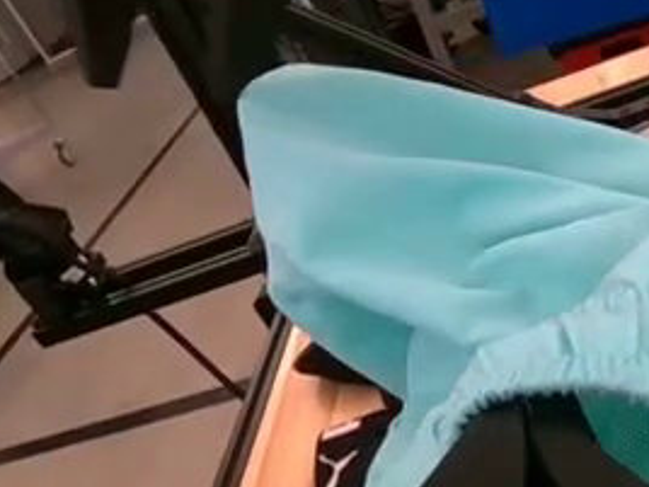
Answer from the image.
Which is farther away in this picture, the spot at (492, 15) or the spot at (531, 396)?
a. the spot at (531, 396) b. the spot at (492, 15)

b

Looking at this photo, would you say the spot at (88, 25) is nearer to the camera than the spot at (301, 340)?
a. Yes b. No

a

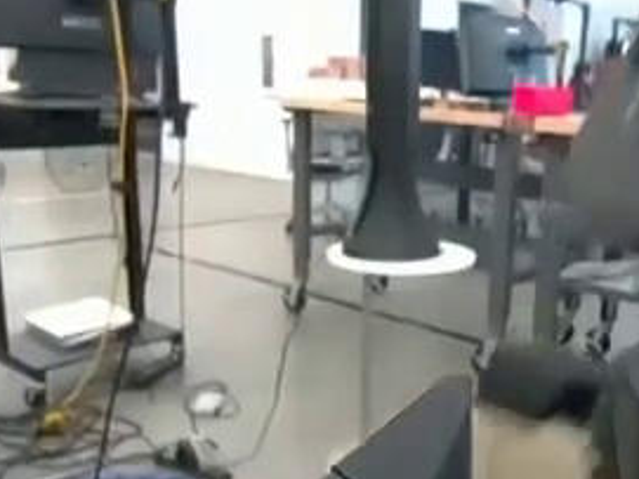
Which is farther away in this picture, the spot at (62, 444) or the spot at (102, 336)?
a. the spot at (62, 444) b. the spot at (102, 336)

b

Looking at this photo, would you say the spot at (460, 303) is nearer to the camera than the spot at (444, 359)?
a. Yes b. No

b

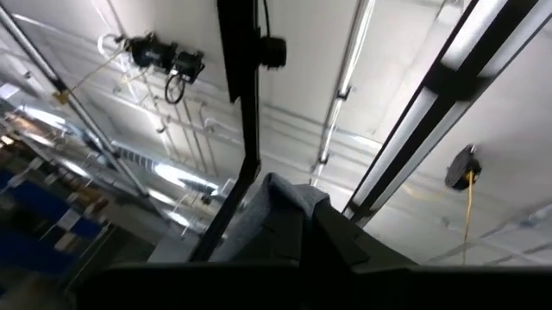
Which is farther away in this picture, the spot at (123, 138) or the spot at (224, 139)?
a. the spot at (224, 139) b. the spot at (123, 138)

b

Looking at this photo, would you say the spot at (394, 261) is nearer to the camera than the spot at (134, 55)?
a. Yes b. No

a

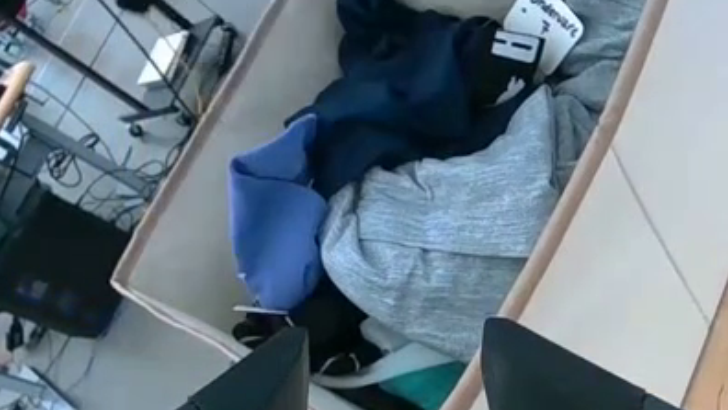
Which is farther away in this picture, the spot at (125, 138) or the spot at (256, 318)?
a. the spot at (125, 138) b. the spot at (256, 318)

a

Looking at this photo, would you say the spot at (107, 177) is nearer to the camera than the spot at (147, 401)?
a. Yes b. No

b

